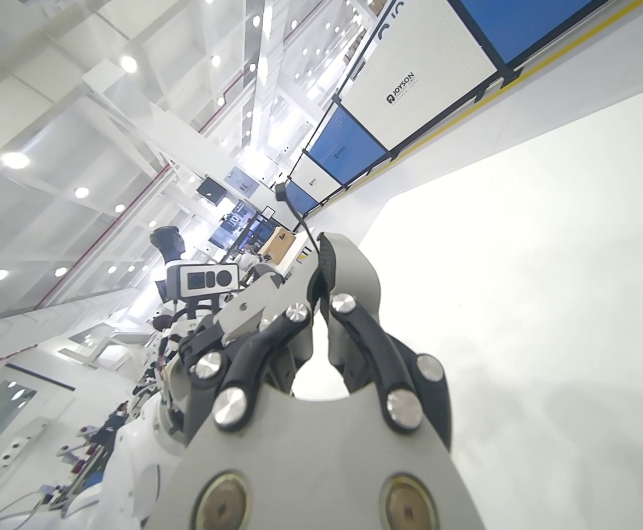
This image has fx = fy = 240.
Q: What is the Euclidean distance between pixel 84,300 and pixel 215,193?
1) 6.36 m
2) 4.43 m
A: 2) 4.43 m
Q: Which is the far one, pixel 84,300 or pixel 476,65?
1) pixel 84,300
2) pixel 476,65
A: 1) pixel 84,300
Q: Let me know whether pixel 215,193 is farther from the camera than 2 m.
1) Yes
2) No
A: 1) Yes
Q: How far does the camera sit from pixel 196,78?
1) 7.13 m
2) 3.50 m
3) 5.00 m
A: 3) 5.00 m
